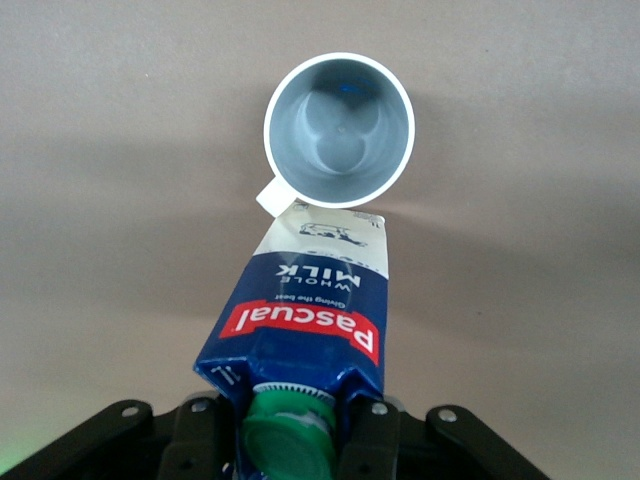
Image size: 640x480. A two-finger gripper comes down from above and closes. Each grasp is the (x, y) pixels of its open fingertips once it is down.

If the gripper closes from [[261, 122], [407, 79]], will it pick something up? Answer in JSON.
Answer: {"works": true}

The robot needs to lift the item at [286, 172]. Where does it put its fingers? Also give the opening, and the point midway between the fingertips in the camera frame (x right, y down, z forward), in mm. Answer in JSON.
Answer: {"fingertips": [[263, 113], [413, 87]], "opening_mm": 90, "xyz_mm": [8, -85, 229]}

